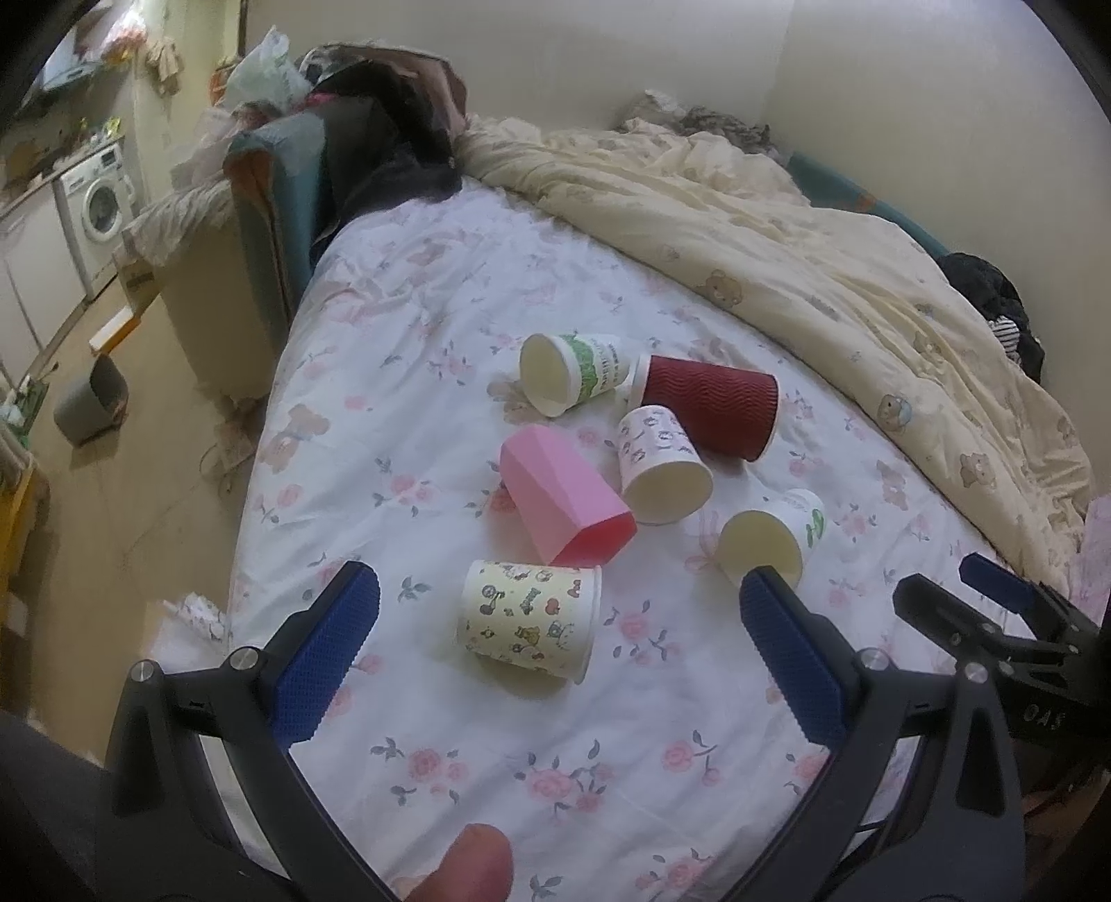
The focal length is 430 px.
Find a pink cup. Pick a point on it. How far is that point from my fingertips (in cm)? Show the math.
Where the fingertips would meet: at (557, 557), depth ≈ 13.1 cm
Pink cup: at (563, 495), depth ≈ 25.4 cm
Forward = object depth − fingertip depth = 25.4 − 13.1 = 12.3 cm
Right of the fingertips ≈ 0.3 cm
Down from the fingertips ≈ -0.6 cm
Total distance = √(forward² + right² + down²) = √(12.3² + 0.3² + (-0.6)²) = 12.3 cm
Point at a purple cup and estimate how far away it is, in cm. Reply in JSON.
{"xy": [664, 461], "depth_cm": 28.1}
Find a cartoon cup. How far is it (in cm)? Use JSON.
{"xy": [528, 619], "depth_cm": 20.3}
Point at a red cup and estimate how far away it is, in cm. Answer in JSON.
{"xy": [709, 415], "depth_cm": 34.4}
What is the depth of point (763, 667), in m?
0.249
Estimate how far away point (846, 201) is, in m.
0.958
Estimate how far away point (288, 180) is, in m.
0.336
